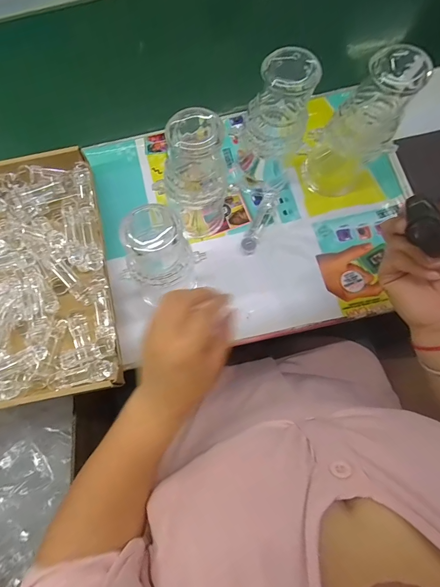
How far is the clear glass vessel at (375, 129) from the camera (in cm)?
39.2
